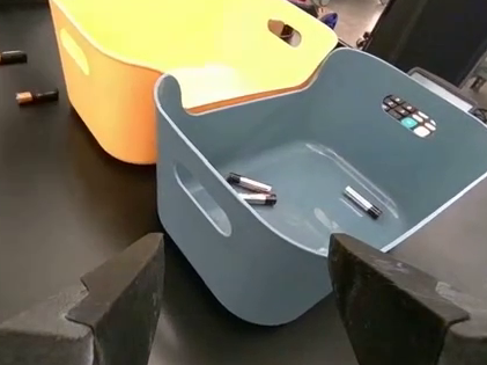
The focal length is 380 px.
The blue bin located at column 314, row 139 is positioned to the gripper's right.
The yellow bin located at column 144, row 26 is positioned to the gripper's left.
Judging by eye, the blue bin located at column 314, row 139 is 44.3cm from the camera.
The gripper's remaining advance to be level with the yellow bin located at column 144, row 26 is 40.1cm.
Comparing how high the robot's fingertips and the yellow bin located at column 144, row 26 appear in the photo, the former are lower.
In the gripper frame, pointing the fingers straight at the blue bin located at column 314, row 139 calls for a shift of 11.4cm to the right and 4.9cm down.
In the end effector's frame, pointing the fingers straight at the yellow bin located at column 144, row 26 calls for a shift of 9.0cm to the left and 7.8cm up.
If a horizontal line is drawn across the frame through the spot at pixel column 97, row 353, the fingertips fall above it.
